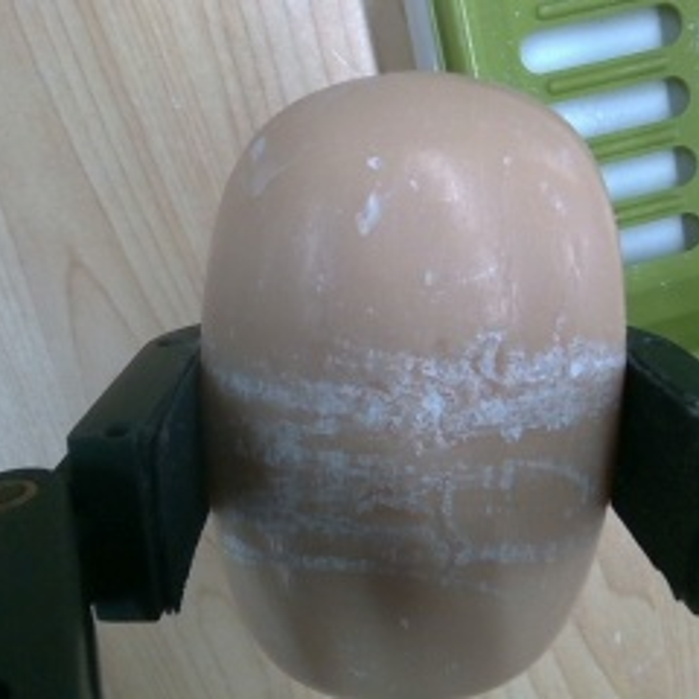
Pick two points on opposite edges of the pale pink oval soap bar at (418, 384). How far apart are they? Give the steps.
Physical size ≈ 4.8 cm
Endpoints: (202, 384), (618, 384)
Size in the image = 618 − 202 = 416 px
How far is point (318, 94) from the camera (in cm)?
7.1
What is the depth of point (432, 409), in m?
0.065
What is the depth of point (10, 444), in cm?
16.5
